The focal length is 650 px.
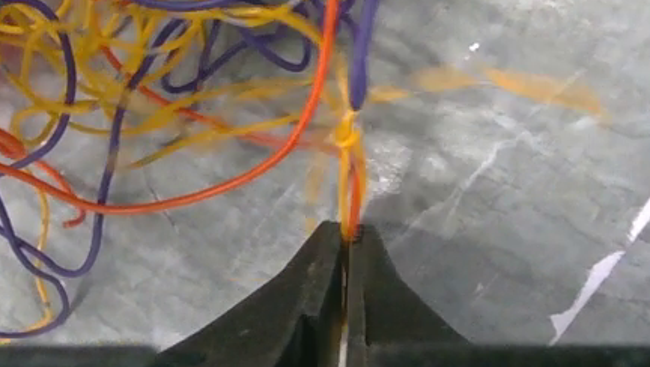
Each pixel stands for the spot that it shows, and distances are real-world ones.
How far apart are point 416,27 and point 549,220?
0.05 meters

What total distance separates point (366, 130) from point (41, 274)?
0.12m

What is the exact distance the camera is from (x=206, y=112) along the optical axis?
6.85 inches

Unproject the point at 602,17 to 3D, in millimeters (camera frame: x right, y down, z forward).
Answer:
(55, -33, 125)

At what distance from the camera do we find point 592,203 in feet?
0.43

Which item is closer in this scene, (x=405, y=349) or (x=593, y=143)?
(x=405, y=349)

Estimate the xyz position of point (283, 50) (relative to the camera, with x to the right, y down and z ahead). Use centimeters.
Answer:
(-1.0, -3.3, 16.0)

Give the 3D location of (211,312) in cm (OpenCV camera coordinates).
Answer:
(-3.1, 3.5, 18.5)

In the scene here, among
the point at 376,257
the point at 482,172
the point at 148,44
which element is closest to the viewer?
the point at 376,257

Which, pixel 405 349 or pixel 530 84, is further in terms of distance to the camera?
pixel 530 84

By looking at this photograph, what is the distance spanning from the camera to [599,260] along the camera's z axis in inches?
5.26

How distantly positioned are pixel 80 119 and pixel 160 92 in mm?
32

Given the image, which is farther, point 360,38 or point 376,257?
point 360,38

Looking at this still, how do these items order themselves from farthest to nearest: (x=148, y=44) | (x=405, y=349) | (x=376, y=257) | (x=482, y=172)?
(x=148, y=44) → (x=482, y=172) → (x=376, y=257) → (x=405, y=349)

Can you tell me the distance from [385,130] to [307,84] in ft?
0.07

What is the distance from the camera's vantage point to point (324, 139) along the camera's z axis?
0.523 feet

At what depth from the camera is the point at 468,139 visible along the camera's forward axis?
0.14 meters

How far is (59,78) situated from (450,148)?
0.394ft

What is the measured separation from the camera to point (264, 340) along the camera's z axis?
0.08m

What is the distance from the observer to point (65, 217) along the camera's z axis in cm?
20.6

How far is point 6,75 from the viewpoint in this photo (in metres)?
0.20

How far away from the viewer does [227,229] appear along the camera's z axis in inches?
7.00
